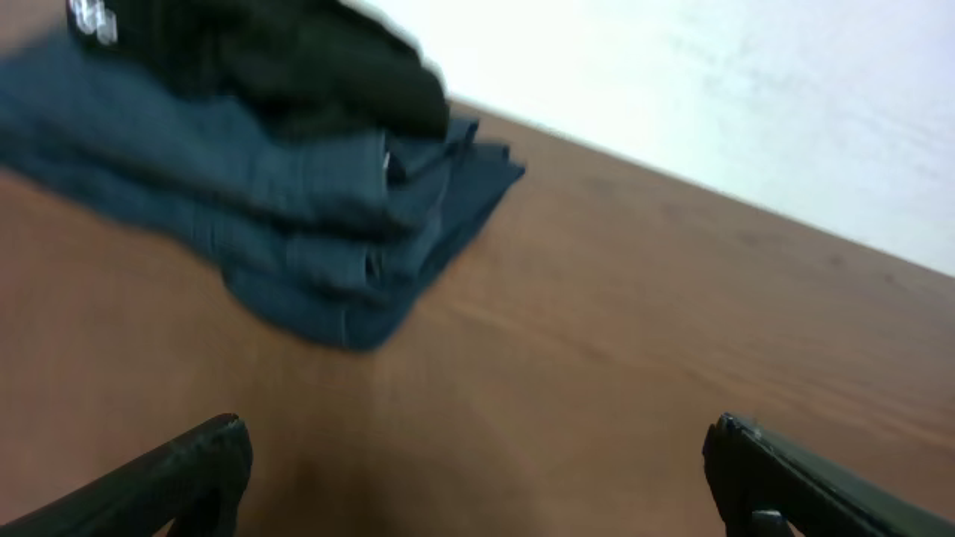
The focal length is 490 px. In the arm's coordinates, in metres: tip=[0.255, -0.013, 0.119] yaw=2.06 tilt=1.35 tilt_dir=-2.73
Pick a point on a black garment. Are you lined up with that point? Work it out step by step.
Black garment: pixel (320, 69)
Where the gripper would land if it went straight down: below the picture
Error right in the picture ≈ -0.084 m
Error up in the picture ≈ 0.224 m
Picture right, in the arm's axes = (cos(yaw), sin(yaw)) = (cos(2.06), sin(2.06)) = (-0.470, 0.883)
Picture up, in the arm's axes = (-sin(yaw), cos(yaw)) = (-0.883, -0.470)
Move = error right × picture right + error up × picture up = -0.084 × (-0.470, 0.883) + 0.224 × (-0.883, -0.470) = (-0.158, -0.179) m
Target = tip + move = (0.255, -0.013) + (-0.158, -0.179) = (0.097, -0.192) m
Distance to move = √((-0.158)² + (-0.179)²) = 0.239 m
Lined up (within 0.02 m)? 0.239 ≥ 0.02, so no
